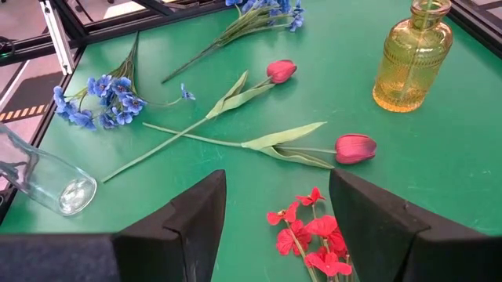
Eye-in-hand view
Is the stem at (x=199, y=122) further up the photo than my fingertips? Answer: Yes.
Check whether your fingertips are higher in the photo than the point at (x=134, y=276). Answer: Yes.
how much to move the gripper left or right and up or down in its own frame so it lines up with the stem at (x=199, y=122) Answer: Left 8.4 cm, down 5.2 cm.
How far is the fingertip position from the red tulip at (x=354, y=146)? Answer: 20.5 cm.
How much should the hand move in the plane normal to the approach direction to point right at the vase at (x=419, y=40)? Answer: Right 16.9 cm, up 6.2 cm.
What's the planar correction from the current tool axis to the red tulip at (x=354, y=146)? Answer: Right 10.8 cm, down 4.9 cm.
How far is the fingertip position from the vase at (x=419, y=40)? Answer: 26.2 cm.
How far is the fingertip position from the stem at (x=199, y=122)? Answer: 28.7 cm.
